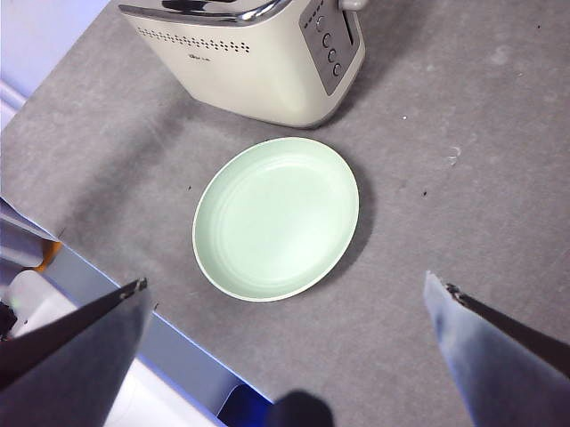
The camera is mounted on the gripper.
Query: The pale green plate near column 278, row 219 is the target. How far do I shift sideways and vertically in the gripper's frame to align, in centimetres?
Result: 1.5 to the left; 10.2 down
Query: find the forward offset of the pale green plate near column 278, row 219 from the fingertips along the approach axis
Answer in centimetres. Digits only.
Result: 31.2
